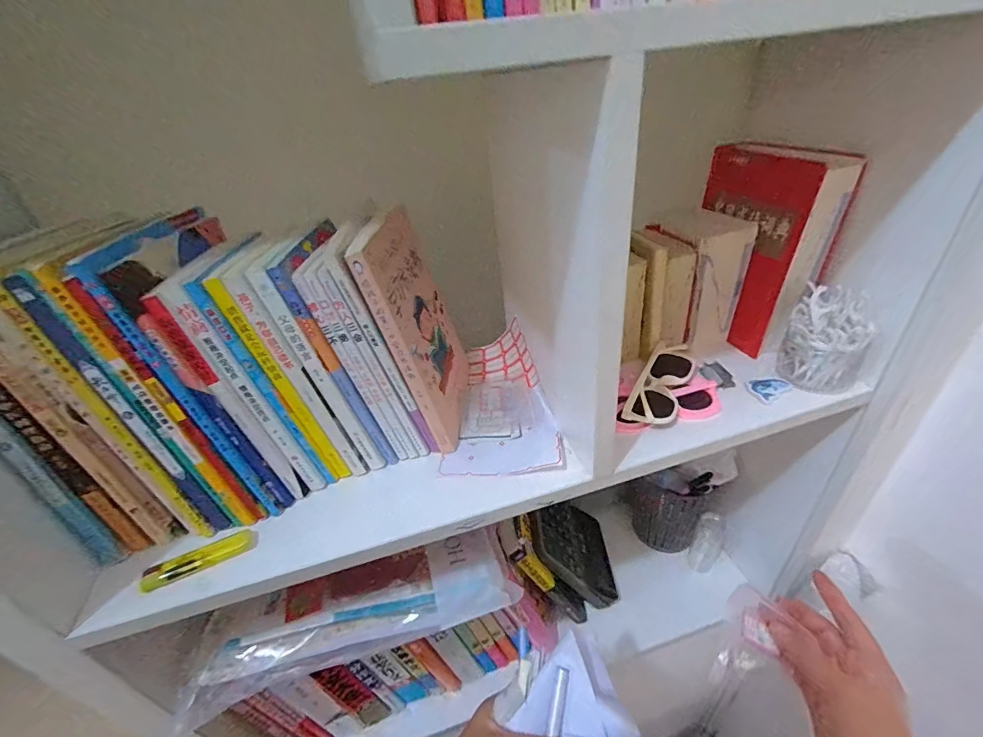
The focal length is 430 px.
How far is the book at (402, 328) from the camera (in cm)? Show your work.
Opposite edges: (367, 223), (459, 442)
True size parallel to the image plane ≈ 23.5 cm
Size in pixels = sqrt((459 - 367)^2 + (442 - 223)^2) = 238 px
Depth = focal length * true size / size in pixels = 430 * 23.5 / 238 = 42.5 cm
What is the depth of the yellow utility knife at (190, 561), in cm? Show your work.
Opposite edges: (138, 584), (257, 535)
True size parallel to the image plane ≈ 10.4 cm
Size in pixels = sqrt((257 - 138)^2 + (584 - 535)^2) = 129 px
Depth = focal length * true size / size in pixels = 430 * 10.4 / 129 = 34.7 cm
